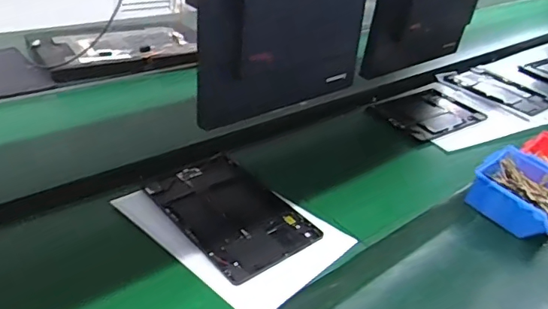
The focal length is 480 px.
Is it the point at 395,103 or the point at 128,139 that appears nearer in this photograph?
the point at 395,103

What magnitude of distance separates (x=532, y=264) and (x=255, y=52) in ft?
1.648

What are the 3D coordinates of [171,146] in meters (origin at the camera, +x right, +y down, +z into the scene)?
(-0.263, -0.019, 1.236)

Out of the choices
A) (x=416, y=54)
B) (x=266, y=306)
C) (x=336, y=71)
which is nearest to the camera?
(x=266, y=306)

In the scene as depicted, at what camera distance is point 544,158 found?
745 millimetres

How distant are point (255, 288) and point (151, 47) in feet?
2.433

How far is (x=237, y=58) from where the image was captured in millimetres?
757

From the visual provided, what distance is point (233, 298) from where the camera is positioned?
564mm

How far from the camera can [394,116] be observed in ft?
3.137

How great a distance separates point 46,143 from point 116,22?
1.318 ft

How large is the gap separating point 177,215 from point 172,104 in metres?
0.580

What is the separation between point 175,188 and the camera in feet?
2.392

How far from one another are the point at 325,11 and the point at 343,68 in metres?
0.145

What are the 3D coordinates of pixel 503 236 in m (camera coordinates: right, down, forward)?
(0.320, 0.114, 0.668)

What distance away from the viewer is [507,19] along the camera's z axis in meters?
1.292

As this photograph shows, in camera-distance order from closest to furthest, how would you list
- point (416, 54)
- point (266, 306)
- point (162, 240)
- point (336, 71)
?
point (266, 306) → point (162, 240) → point (336, 71) → point (416, 54)

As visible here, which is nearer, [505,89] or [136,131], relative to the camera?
[505,89]

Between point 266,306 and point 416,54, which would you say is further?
point 416,54

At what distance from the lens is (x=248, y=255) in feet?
2.051

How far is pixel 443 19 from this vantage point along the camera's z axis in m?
0.991

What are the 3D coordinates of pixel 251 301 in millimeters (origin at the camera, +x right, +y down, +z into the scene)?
(-26, 170, 558)

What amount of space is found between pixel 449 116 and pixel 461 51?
0.619m

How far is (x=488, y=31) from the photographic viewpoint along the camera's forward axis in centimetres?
136.0
